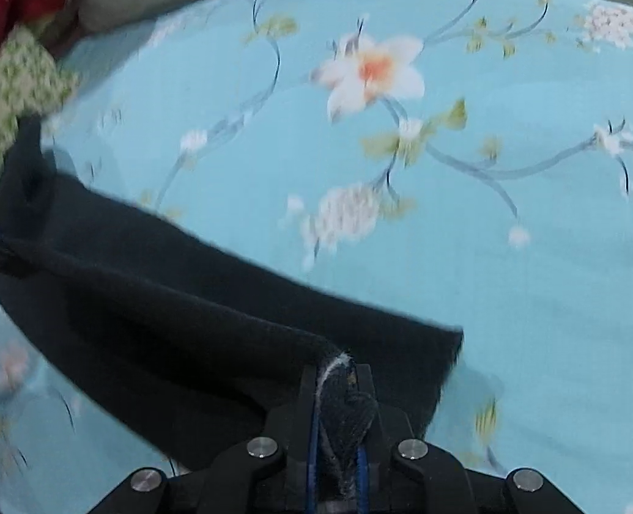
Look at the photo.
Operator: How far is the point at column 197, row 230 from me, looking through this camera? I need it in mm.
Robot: About 281 mm
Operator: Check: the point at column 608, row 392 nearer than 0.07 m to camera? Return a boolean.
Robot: False
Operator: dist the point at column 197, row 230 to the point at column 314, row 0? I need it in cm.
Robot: About 29.9 cm
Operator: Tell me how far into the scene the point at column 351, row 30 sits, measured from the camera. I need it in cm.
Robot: About 31.9 cm
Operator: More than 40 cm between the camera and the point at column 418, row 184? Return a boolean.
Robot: False
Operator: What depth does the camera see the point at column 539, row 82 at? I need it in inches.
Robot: About 8.7 in
